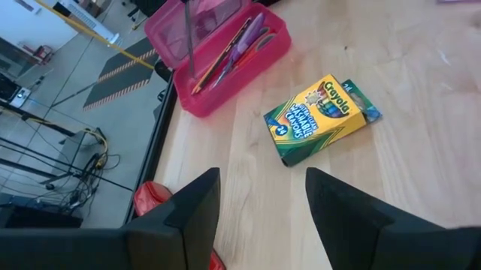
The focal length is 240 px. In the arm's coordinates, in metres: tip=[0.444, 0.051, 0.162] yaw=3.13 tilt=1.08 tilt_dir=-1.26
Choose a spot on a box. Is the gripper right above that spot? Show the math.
Box: at (225, 55)
Spot straight below the gripper: (344, 248)
Gap right in the image: about -0.126 m
Gap up in the image: about 0.341 m
Image right, in the arm's axes = (cos(yaw), sin(yaw)) = (cos(3.13), sin(3.13)) = (-1.000, 0.012)
Image up, in the arm's axes = (-sin(yaw), cos(yaw)) = (-0.012, -1.000)
Move = gap right * image right + gap up * image up = -0.126 * (-1.000, 0.012) + 0.341 * (-0.012, -1.000) = (0.122, -0.343) m
New position = tip + move = (0.444, 0.051) + (0.122, -0.343) = (0.566, -0.292) m
Length of the move = sqrt(0.122^2 + (-0.343)^2) = 0.364 m
Lined up (within 0.02 m)? 0.364 >= 0.02, so no
